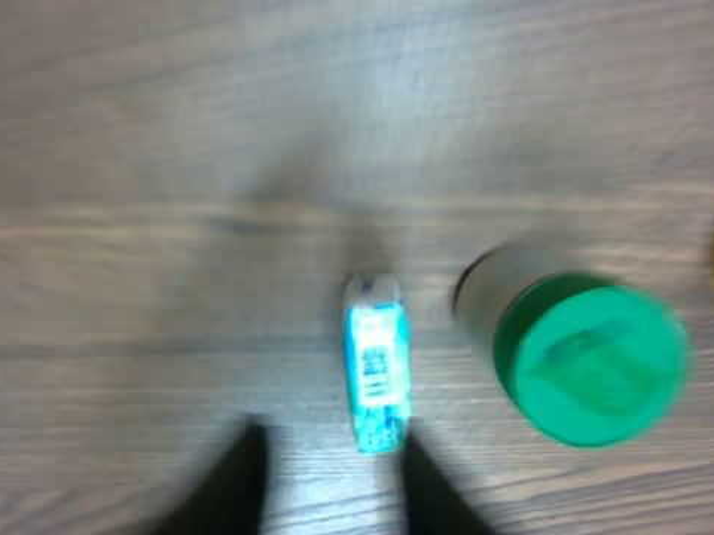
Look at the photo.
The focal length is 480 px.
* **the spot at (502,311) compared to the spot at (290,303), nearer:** The spot at (502,311)
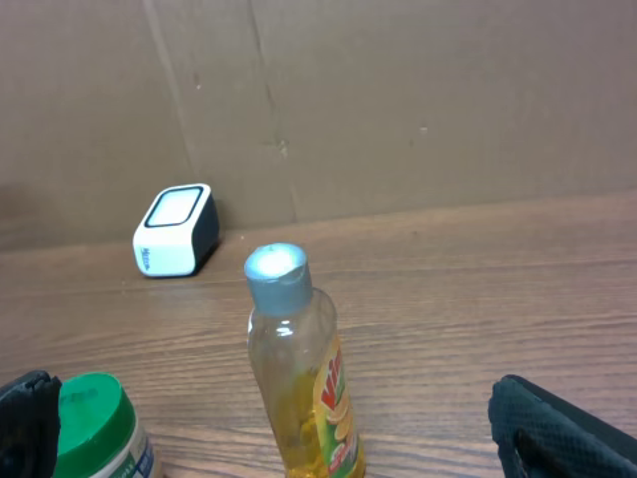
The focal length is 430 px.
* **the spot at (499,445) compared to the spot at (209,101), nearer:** The spot at (499,445)
